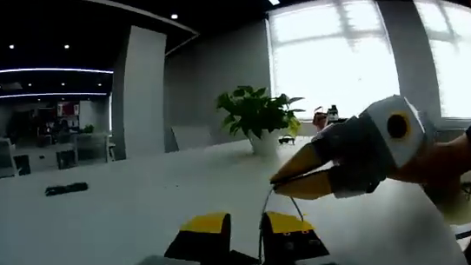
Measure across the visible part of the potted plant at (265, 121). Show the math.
Real size ≈ 37.4 cm
Edge pixels: (227, 112), (297, 130)
Apparent size = √((297 − 227)² + (130 − 112)²) = 72 px
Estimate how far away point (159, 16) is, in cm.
223.0
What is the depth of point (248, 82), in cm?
261.7
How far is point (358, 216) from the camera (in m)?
0.236
